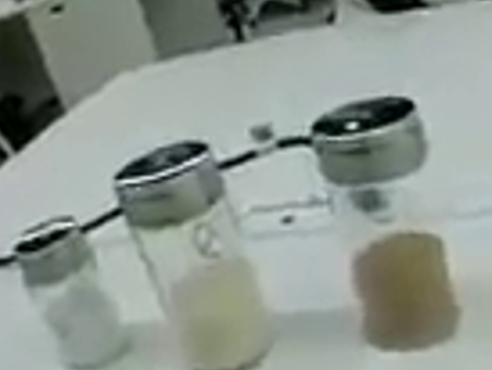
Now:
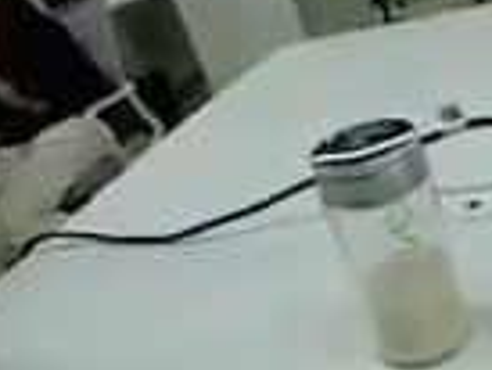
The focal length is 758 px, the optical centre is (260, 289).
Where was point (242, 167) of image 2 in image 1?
[71, 189]
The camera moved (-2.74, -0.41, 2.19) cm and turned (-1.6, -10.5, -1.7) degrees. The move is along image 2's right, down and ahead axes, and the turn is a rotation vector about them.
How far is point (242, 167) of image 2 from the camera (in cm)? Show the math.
Same point in image 1: (71, 189)
Lens distortion: small
With the camera's turn undone = (71, 189) rotated by (1.6, 10.5, 1.7) degrees = (216, 167)
Parallax in x = 216 − 242 = -26 px
Pixels from centre = 216 − 260 = -44 px
Depth = (focal length × move right − pixels from centre × move ahead) ÷ parallax = (758 × (-2.74) − (-44) × 2.19) ÷ (-26) = (-2076.92 − (-96.36)) ÷ (-26) = -1980.56 ÷ (-26) = 76.2 cm
